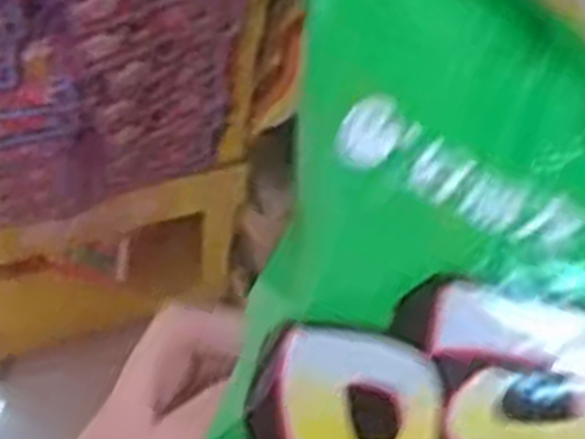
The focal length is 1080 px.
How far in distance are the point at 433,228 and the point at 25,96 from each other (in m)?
0.650

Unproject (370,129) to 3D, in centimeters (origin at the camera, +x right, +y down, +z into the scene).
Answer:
(1.3, -1.5, 18.5)

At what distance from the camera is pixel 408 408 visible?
0.196 metres

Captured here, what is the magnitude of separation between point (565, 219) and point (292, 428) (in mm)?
66

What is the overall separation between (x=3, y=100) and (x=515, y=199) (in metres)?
0.658

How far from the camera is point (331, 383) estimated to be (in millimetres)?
199

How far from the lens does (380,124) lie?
0.606 ft

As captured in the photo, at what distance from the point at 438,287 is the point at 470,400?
0.022m

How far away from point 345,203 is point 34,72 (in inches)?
24.39

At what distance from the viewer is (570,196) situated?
0.579 ft

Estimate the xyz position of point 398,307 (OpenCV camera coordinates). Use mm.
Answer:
(18, 16, 188)

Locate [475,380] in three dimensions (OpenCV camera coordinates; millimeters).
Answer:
(32, 28, 189)

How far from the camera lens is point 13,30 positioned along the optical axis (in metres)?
0.719

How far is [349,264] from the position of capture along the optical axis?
0.628 feet

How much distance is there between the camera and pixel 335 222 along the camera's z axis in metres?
0.192

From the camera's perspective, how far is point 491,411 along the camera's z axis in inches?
7.53

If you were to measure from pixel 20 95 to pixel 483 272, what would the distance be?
654 mm

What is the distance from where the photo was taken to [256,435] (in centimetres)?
21.2
